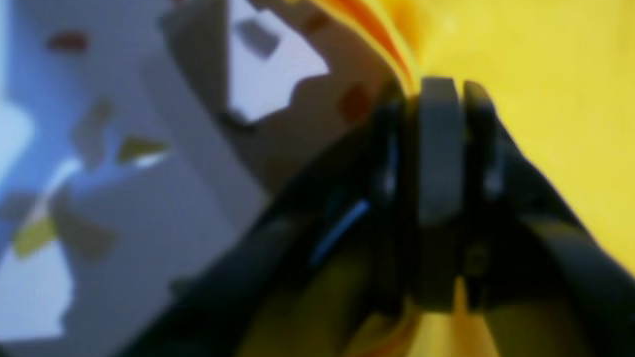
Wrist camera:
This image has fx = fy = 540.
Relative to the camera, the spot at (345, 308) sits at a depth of 0.092 m.
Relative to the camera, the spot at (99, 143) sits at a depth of 0.125 m.
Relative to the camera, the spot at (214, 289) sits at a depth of 0.073 m.
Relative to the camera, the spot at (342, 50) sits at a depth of 0.129 m.
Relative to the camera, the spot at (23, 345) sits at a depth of 0.119 m.
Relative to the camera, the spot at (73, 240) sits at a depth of 0.122 m.
